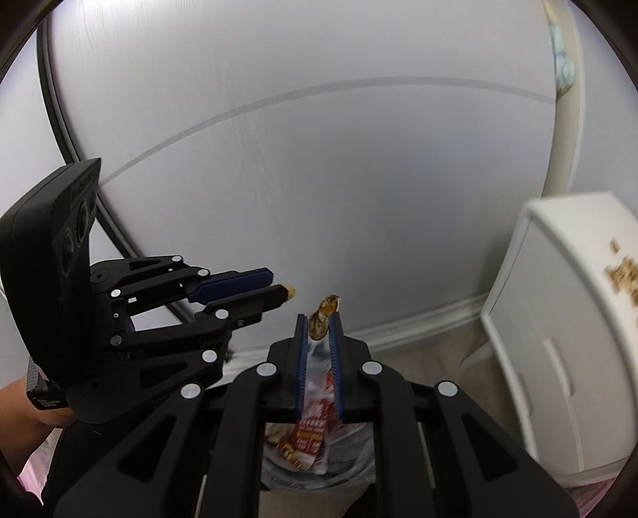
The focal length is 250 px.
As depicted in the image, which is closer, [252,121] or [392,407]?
[392,407]

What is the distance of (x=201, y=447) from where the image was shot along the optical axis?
0.170 feet

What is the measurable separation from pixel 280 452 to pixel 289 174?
45.0cm

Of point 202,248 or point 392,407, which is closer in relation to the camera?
point 392,407

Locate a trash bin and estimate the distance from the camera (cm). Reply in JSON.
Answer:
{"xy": [351, 469], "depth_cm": 25.0}

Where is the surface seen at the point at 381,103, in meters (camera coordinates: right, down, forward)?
(0.086, -0.215, 0.269)

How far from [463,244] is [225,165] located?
0.486 m

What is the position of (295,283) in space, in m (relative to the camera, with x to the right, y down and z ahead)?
(-0.043, 0.039, 0.497)

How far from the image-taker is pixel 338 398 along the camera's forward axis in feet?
0.230

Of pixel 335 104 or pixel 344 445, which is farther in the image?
pixel 344 445

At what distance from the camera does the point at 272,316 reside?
1.860 feet

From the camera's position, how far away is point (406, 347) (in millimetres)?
639

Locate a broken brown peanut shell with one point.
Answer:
(324, 314)

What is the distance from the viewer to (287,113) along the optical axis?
0.272 metres

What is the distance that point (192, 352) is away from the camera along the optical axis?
0.321 ft

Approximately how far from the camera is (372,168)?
0.337 m

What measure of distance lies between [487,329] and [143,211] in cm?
67.8

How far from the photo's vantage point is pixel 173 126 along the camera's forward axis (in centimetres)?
25.7
